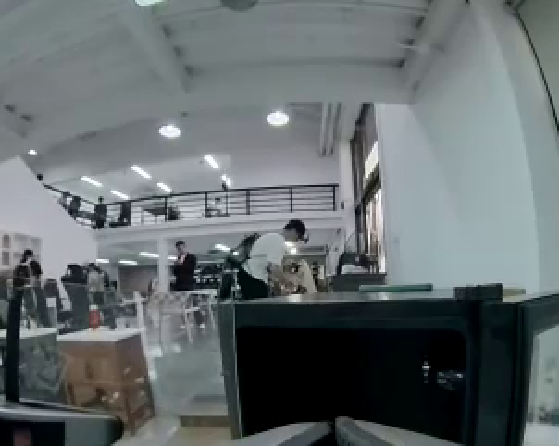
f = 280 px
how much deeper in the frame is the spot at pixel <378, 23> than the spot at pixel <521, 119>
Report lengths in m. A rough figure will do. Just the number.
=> 0.9
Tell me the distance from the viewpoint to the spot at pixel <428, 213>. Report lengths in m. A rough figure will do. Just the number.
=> 2.2
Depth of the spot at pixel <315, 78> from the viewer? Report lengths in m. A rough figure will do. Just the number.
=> 2.5
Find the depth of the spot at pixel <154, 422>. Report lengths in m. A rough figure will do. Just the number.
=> 2.0
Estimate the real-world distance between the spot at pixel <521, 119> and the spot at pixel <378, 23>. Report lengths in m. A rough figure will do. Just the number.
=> 1.5
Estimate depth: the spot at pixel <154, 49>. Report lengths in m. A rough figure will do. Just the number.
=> 2.0
